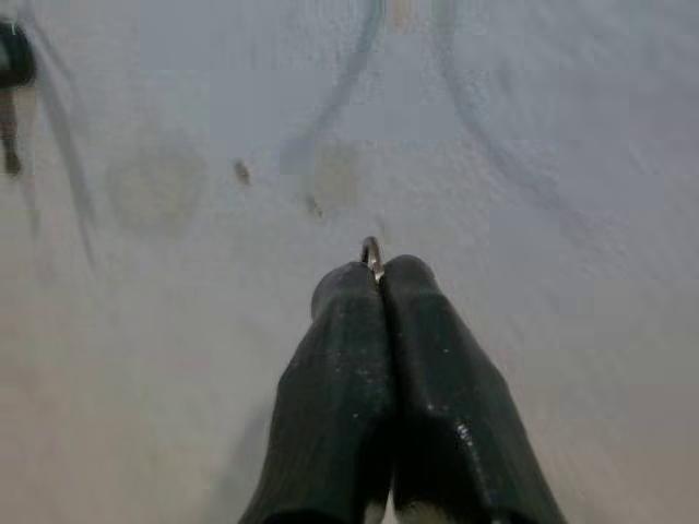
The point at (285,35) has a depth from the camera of 153 mm.
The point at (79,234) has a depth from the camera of 271 mm.
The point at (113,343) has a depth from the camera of 286 mm.
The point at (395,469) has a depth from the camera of 64 mm.
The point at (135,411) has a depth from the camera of 294 mm.
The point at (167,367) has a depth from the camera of 256 mm.
